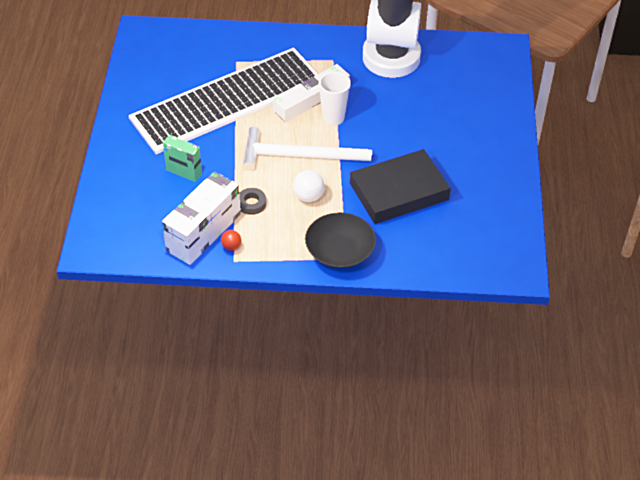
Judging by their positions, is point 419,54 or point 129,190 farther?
point 419,54

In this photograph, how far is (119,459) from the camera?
293.7 centimetres

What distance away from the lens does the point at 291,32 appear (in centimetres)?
291.0

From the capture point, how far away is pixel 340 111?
2674mm

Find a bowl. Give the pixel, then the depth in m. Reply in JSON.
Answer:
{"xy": [340, 239], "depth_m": 2.489}

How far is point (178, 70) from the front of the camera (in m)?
2.82

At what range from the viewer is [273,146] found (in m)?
2.63

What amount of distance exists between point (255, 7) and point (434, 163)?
159.4 centimetres

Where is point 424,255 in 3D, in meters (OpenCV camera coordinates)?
(0.214, 0.032, 2.470)

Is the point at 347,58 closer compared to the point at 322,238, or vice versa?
the point at 322,238

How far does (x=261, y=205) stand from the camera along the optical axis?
2527 millimetres

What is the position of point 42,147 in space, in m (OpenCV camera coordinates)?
(-0.831, -0.277, 3.609)

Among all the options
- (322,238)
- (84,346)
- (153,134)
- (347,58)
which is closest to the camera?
(322,238)

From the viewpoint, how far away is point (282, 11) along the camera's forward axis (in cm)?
402.1

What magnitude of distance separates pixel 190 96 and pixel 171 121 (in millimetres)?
89

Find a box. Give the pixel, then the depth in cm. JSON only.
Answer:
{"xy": [399, 186], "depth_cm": 254.0}

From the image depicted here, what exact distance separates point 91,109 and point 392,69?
4.176 feet

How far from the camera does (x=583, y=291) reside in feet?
10.76

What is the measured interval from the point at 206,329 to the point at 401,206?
2.879 feet
